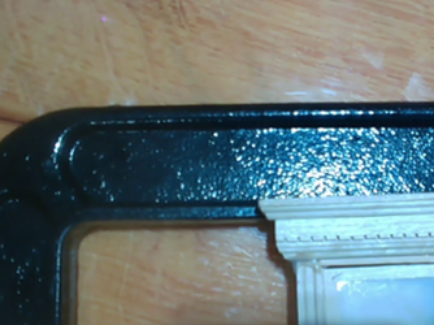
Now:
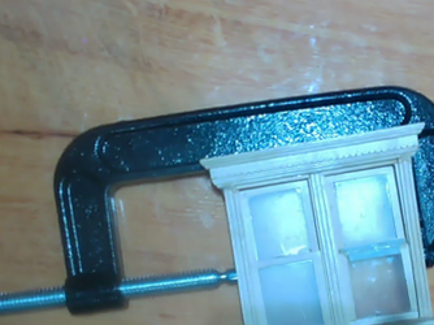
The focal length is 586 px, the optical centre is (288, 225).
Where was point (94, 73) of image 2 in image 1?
[76, 12]
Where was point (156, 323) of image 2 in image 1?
out of view
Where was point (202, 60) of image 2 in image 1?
[278, 15]
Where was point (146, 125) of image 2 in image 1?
[159, 119]
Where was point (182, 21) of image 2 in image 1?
out of view
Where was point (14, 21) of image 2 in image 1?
out of view
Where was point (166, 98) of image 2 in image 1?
[205, 75]
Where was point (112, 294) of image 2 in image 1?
out of view
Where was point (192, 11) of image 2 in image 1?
out of view
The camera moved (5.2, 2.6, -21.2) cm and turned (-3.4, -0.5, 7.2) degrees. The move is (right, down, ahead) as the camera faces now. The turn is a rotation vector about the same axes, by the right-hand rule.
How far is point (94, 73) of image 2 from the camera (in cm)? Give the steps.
Same point in image 1: (76, 12)
Lens distortion: small
Corrected for the turn = (76, 12) rotated by (3.4, 0.5, -7.2) degrees = (49, 1)
Shift in y = 1 − 73 = -72 px
Pixels from centre = 1 − 225 = -224 px
Depth = (focal length × move down − pixels from centre × move ahead) / shift = (586 × 2.6 − (-224) × (-21.2)) / (-72) = (1523.6 − 4748.8) / (-72) = -3225.2 / (-72) = 44.8 cm
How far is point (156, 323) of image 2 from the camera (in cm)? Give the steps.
Same point in image 1: out of view, so can't triangulate
Estimated depth ≈ 44.5 cm
